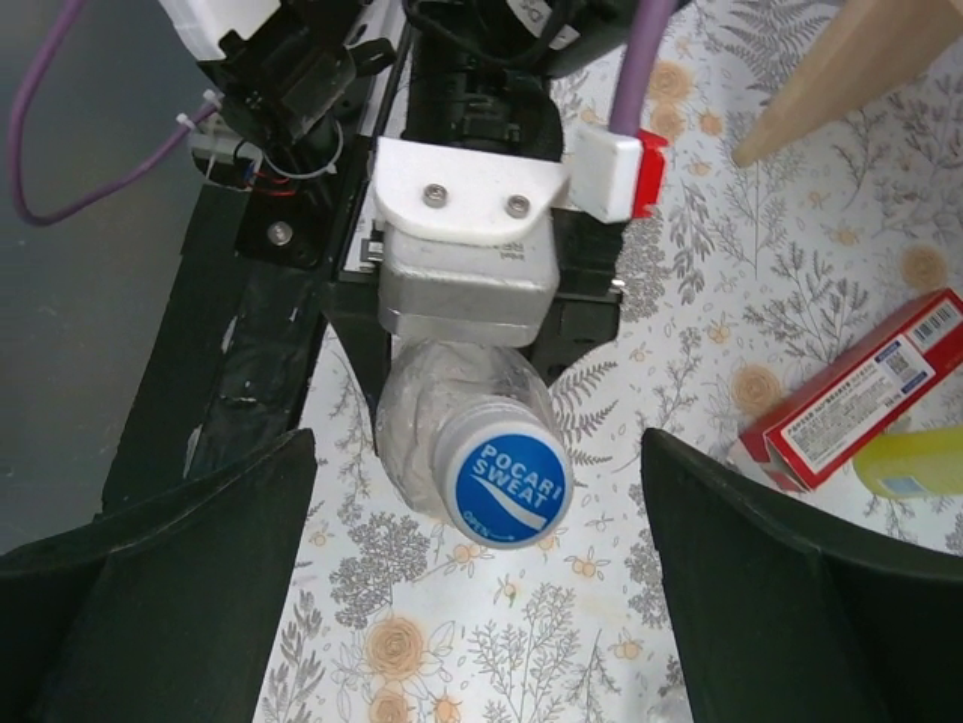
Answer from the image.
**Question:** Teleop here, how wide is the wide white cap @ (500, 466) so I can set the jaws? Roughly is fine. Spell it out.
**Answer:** Twenty-eight millimetres.

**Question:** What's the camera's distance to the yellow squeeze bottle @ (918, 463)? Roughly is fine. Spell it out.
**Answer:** Three hundred eighty millimetres.

